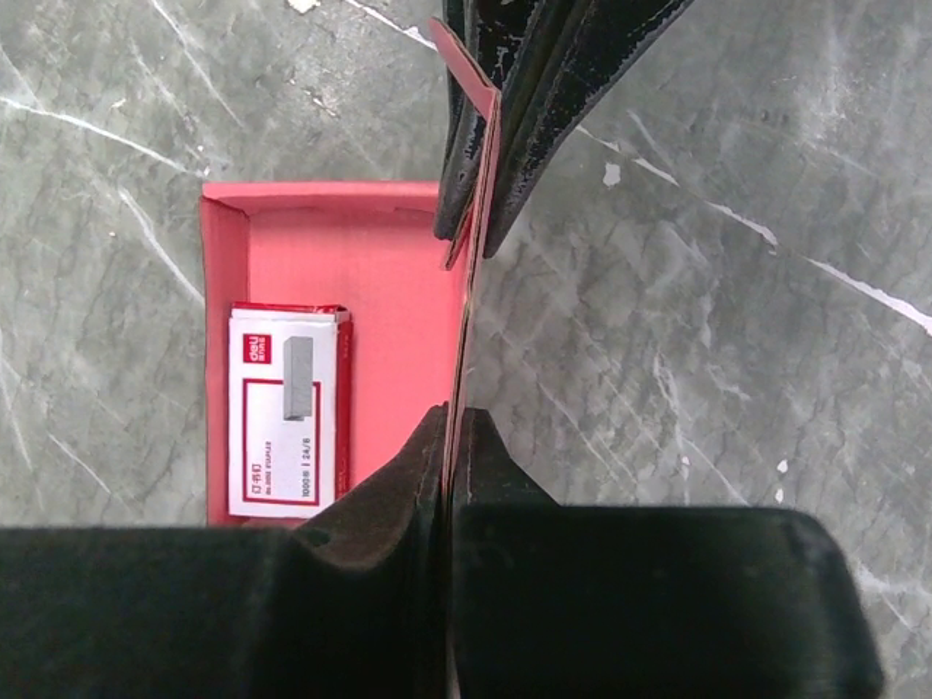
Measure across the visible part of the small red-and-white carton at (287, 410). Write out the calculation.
Physical span ≈ 4.0 cm
Opposite edges: (229, 410), (348, 410)
Span in pixels = 348 - 229 = 119 px
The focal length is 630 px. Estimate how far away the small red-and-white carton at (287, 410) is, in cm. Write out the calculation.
Distance = focal length · physical span / span in pixels = 630 · 4.0 / 119 = 21.2 cm
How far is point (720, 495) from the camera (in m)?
0.230
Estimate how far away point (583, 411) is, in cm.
22.9
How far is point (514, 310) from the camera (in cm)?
22.6
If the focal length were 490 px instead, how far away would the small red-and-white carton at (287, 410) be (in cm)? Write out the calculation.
Distance = focal length · physical span / span in pixels = 490 · 4.0 / 119 = 16.5 cm
